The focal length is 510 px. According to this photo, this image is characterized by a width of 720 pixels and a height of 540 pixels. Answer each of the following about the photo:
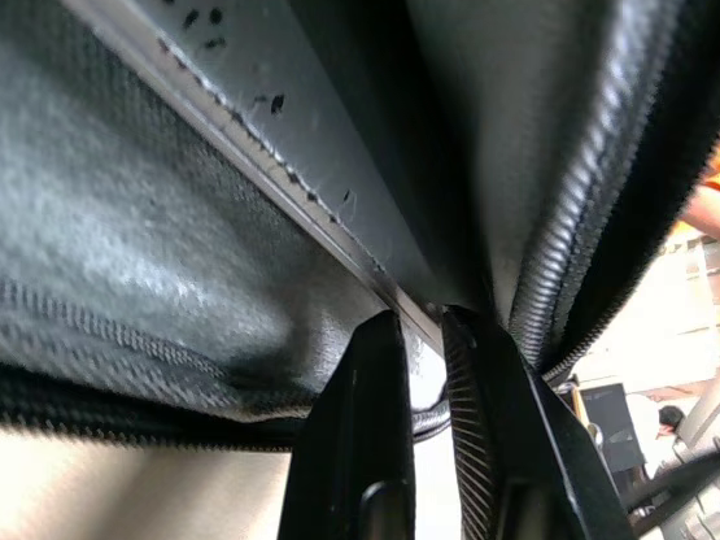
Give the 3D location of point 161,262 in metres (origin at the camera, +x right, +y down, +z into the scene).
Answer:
(-0.026, -0.001, 0.068)

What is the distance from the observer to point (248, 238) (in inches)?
2.98

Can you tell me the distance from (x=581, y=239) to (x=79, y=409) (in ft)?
0.227

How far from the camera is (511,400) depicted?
66 millimetres

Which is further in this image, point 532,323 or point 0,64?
point 532,323

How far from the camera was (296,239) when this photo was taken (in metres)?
0.082

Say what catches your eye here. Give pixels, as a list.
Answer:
- thin silver-grey metal laptop [284, 160]

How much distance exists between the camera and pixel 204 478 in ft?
0.263

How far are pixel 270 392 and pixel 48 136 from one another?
0.166 feet

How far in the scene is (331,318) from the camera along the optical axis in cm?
9.3

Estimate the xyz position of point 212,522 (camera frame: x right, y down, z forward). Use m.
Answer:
(-0.024, 0.041, 0.083)

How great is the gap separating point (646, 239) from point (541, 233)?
14 mm

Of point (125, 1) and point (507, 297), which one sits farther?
point (507, 297)

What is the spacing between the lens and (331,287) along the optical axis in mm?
90

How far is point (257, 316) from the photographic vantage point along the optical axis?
8.2 cm

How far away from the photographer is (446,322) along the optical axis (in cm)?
8.2

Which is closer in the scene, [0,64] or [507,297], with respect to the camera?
[0,64]

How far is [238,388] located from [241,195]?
3.2 centimetres
